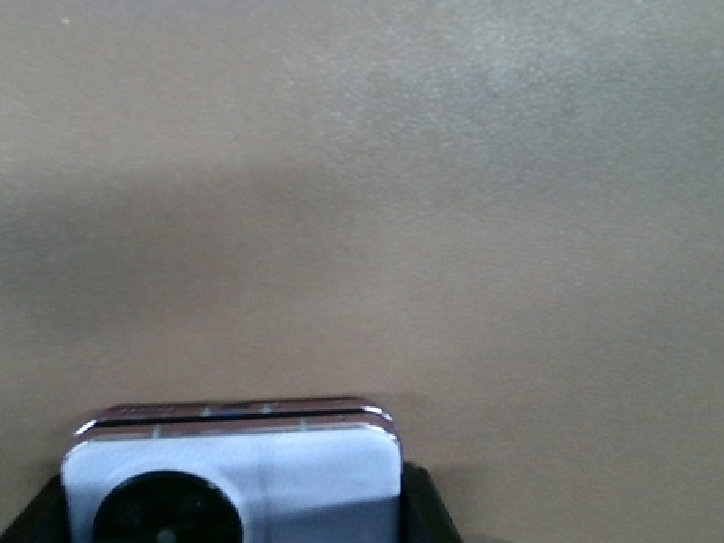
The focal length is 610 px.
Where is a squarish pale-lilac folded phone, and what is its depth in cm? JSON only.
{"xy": [236, 521], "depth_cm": 12.5}
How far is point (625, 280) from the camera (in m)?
0.138
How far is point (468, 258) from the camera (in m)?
0.136
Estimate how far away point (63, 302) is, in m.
0.133
